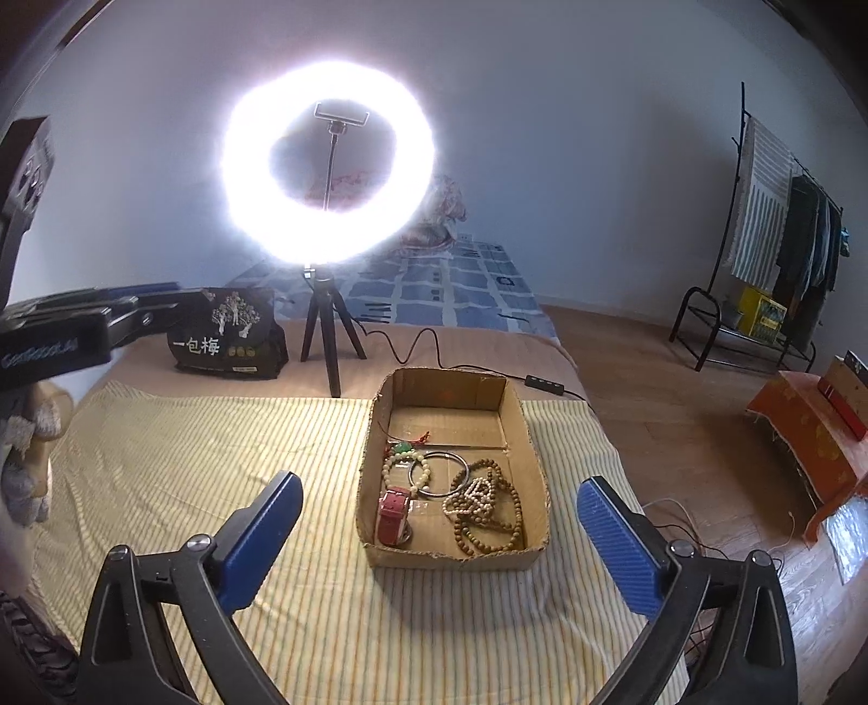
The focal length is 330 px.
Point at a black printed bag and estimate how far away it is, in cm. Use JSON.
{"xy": [228, 339], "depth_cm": 48.2}
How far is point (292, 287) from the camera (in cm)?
88.3
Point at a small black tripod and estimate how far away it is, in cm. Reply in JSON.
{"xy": [329, 337], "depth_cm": 48.6}
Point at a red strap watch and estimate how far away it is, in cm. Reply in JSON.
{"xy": [394, 516], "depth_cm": 27.4}
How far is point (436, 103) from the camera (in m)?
1.24
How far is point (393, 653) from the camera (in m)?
0.21
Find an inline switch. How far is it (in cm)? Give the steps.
Location: (546, 383)
Endpoints: (524, 379), (565, 391)
Size in pixels = sqrt((565 - 524)^2 + (391 - 379)^2) = 43 px
Real size ≈ 7.5 cm
Distance = focal length * real size / size in pixels = 330 * 7.5 / 43 = 57.6 cm
